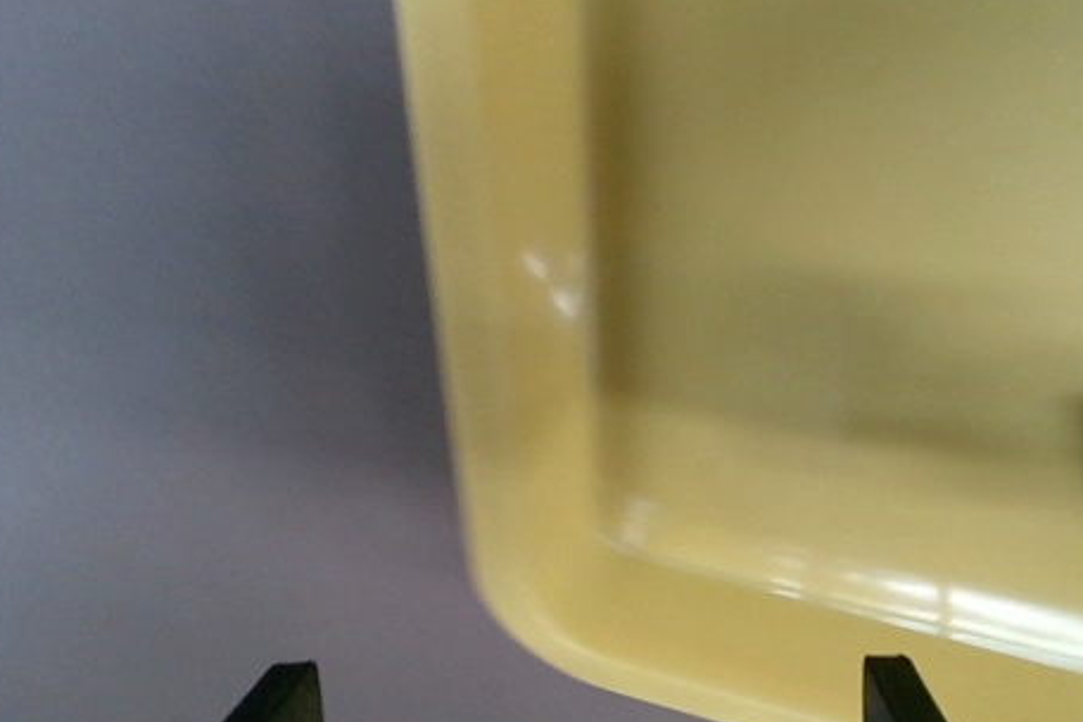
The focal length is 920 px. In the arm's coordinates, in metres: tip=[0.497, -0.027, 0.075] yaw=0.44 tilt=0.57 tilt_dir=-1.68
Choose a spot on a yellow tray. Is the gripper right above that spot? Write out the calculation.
Yellow tray: pixel (882, 115)
Where the gripper would land: (707, 410)
Error right in the picture: about 0.033 m
Error up in the picture: about 0.079 m
Picture right, in the arm's axes = (cos(yaw), sin(yaw)) = (cos(0.44), sin(0.44)) = (0.905, 0.426)
Picture up, in the arm's axes = (-sin(yaw), cos(yaw)) = (-0.426, 0.905)
Move = error right * picture right + error up * picture up = 0.033 * (0.905, 0.426) + 0.079 * (-0.426, 0.905) = (-0.004, 0.086) m
Target = tip + move = (0.497, -0.027) + (-0.004, 0.086) = (0.493, 0.059) m
Distance to move = sqrt((-0.004)^2 + 0.086^2) = 0.086 m
Lined up (within 0.02 m)? 0.086 >= 0.02, so no
